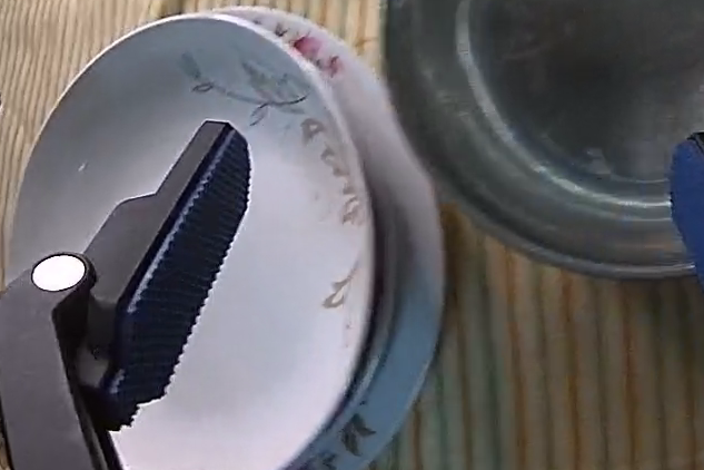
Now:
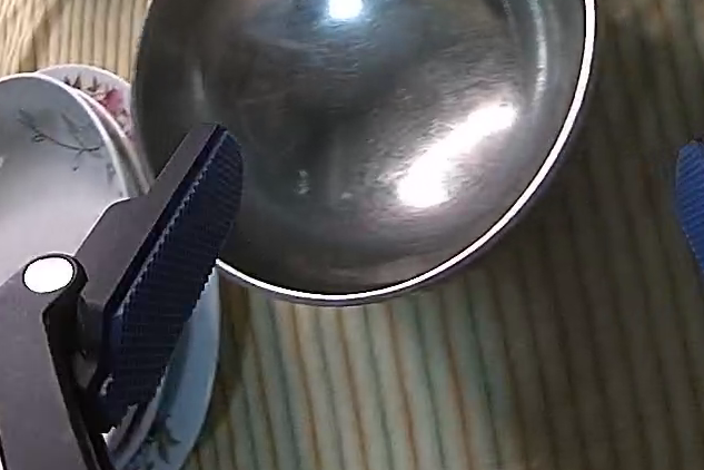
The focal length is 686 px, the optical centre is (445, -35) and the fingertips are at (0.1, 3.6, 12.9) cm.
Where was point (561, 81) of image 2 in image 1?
out of view
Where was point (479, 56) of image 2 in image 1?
out of view
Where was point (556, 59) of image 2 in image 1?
out of view
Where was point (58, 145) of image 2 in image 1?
[230, 97]
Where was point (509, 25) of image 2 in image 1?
out of view
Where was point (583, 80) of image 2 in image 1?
out of view
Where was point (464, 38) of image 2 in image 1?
out of view
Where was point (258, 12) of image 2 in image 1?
out of view
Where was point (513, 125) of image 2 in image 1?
out of view
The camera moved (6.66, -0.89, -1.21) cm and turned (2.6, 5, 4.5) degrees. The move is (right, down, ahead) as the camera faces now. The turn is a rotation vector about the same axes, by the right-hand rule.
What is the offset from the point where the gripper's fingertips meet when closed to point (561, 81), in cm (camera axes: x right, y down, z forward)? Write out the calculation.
Same point in image 1: out of view, so can't triangulate
Estimated depth ≈ 18.5 cm
Right of the camera = (x − centre x) × depth ÷ focal length = (561 − 445) × 18.5 ÷ 686 = 3.1 cm
Down from the camera = (y − centre y) × depth ÷ focal length = (81 − (-35)) × 18.5 ÷ 686 = 3.1 cm
Offset = (right, down, depth) − fingertips = (3.1, 3.1, 18.5) − (0.1, 3.6, 12.9) = (3.0, -0.5, 5.6) cm
Between the fingers? no
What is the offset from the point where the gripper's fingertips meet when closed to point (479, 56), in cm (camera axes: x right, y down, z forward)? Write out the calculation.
Same point in image 1: out of view, so can't triangulate
Estimated depth ≈ 21.2 cm
Right of the camera = (x − centre x) × depth ÷ focal length = (479 − 445) × 21.2 ÷ 686 = 1.1 cm
Down from the camera = (y − centre y) × depth ÷ focal length = (56 − (-35)) × 21.2 ÷ 686 = 2.8 cm
Offset = (right, down, depth) − fingertips = (1.1, 2.8, 21.2) − (0.1, 3.6, 12.9) = (1.0, -0.8, 8.3) cm
Between the fingers? no
